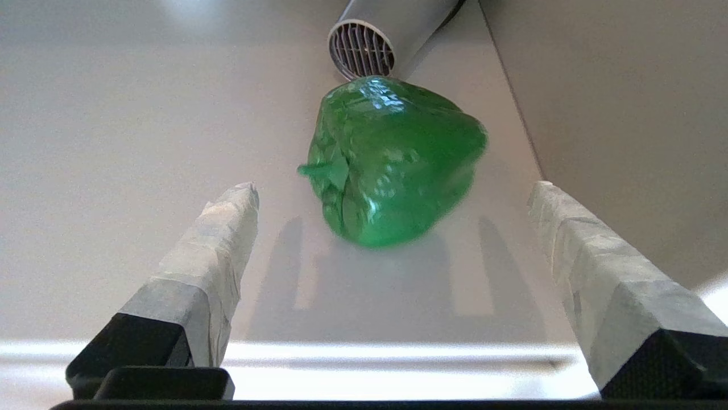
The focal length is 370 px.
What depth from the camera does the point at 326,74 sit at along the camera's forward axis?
275 mm

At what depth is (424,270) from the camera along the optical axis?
0.630 ft

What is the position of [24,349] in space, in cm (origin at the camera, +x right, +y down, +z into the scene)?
(-16.1, 6.8, 17.0)

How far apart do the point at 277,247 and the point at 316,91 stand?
0.126m

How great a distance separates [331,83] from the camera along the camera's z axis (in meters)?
0.269

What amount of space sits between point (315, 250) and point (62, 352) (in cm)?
12.7

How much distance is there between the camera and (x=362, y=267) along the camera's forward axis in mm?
193

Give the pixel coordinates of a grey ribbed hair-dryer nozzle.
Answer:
[364,48]

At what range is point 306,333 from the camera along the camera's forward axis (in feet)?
0.573

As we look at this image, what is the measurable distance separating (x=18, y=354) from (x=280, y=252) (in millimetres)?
128

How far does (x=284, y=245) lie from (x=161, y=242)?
0.220ft

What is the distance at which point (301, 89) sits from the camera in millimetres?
268

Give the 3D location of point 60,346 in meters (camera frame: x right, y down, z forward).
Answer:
(-0.144, 0.066, 0.171)

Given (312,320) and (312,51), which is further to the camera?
(312,51)

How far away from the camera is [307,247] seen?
199 mm

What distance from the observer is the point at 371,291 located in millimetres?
186
